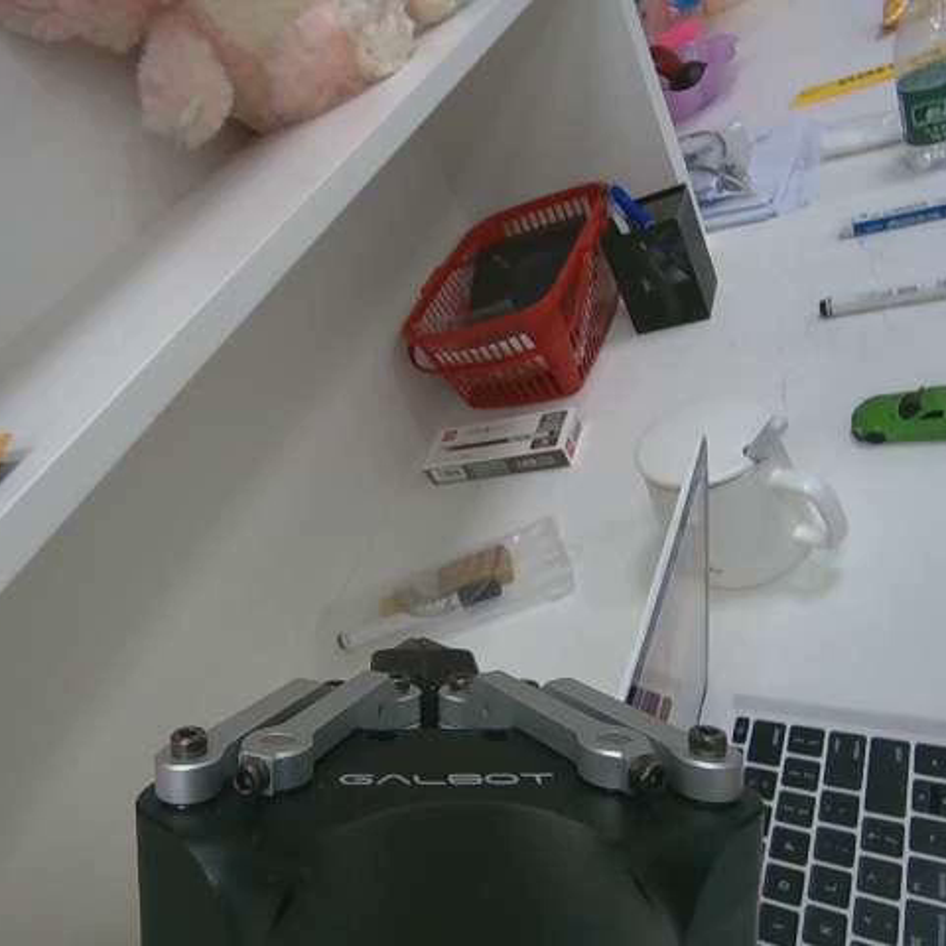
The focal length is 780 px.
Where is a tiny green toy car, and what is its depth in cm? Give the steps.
Position in the image: (923, 410)
Edges: (924, 388), (928, 443)
Apparent size = √((928 − 924)² + (443 − 388)²) = 55 px
Real size ≈ 3.6 cm
Distance from the camera = focal length × real size ÷ apparent size = 780 × 3.6 ÷ 55 = 51.1 cm
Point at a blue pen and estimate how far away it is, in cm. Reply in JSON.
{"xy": [927, 205], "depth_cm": 67.4}
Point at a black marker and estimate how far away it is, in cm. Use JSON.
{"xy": [911, 294], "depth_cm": 60.7}
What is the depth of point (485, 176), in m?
0.871
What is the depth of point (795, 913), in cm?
35.2
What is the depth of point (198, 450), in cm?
60.4
